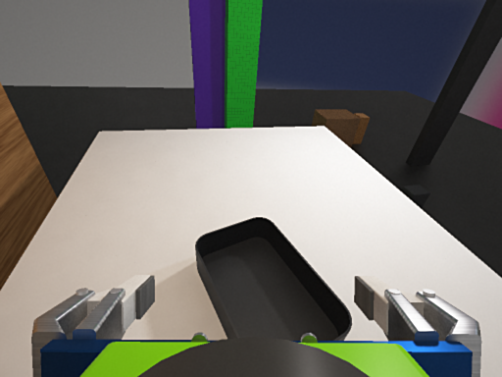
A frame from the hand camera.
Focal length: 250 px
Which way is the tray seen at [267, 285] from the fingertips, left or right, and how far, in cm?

Right: 1.8 cm.

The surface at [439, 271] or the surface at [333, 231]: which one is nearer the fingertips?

The surface at [333, 231].

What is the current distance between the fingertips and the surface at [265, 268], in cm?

Approx. 23.8 cm.

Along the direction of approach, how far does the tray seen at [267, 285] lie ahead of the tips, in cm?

Approx. 20.4 cm.

